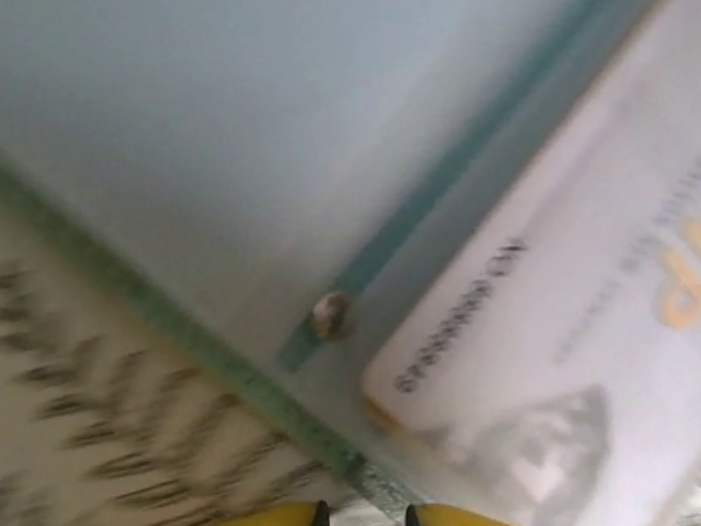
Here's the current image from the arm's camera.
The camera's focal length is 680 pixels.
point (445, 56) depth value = 9.5 centimeters.
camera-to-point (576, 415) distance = 9.6 centimeters.
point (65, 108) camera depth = 7.6 centimeters.
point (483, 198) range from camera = 10.1 centimeters.
